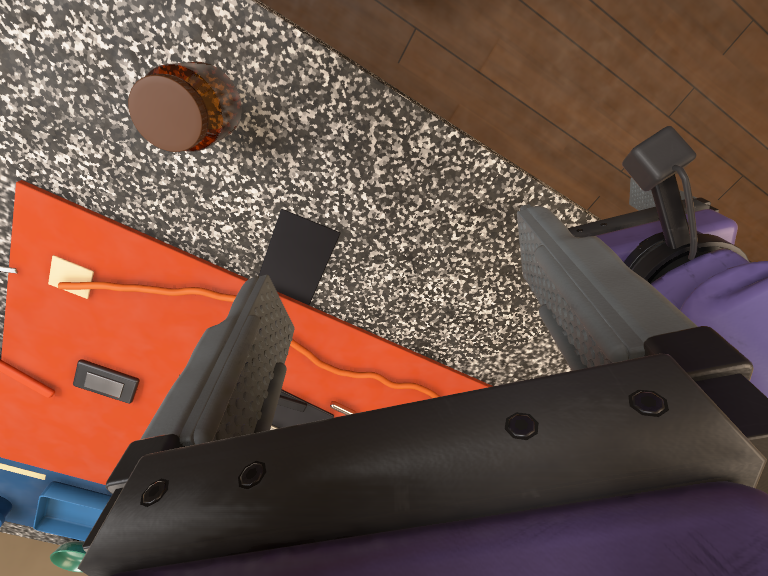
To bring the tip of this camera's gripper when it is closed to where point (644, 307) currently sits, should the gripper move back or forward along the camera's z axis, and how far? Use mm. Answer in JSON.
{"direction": "back", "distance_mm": 70}

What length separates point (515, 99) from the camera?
111.4 centimetres

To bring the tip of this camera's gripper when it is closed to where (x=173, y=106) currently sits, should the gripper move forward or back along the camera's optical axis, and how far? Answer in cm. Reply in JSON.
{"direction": "forward", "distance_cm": 18.6}

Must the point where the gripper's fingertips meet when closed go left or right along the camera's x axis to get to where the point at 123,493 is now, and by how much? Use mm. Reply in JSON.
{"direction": "left", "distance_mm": 50}

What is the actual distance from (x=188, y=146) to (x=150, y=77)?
5.8cm

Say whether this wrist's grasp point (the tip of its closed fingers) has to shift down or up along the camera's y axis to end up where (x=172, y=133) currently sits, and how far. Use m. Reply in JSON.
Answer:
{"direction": "up", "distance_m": 0.133}

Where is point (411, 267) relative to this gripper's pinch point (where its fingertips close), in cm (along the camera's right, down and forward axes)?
(3.3, -2.3, 38.6)

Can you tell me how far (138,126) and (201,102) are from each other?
0.060 m

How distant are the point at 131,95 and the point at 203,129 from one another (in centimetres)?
6.0

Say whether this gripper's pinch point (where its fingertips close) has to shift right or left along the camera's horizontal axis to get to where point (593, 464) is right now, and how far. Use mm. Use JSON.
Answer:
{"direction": "right", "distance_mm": 22}

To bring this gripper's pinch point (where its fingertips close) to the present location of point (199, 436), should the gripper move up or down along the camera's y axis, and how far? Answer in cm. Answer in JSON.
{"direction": "down", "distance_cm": 3.9}

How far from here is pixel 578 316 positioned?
0.304 ft

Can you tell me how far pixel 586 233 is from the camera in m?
0.295

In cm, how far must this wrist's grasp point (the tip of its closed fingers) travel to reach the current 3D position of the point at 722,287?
17.0

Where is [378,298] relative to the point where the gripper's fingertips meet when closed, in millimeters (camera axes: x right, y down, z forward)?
(-13, 20, 412)

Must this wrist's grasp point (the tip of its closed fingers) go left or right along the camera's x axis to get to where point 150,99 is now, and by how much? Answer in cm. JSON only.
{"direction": "left", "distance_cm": 20.5}

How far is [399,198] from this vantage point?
1.601 ft

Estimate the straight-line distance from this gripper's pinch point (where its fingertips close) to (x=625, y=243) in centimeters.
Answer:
20.0

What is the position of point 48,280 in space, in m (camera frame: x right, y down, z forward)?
(-0.451, -0.010, 0.529)

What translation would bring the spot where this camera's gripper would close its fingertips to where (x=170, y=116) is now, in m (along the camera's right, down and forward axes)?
(-0.191, -0.145, 0.190)
